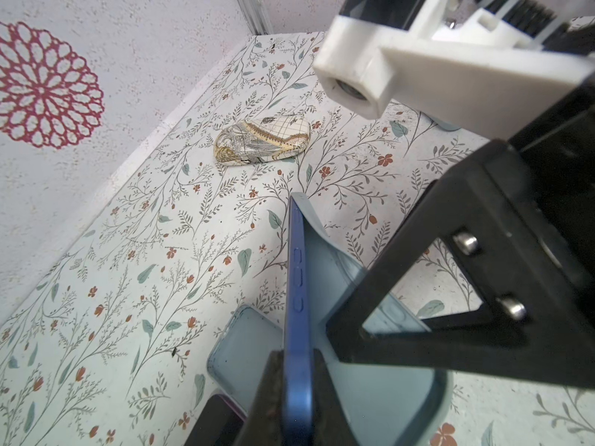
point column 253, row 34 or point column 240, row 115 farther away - point column 253, row 34
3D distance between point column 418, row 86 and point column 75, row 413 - 44.1cm
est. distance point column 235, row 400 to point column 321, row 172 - 25.5cm
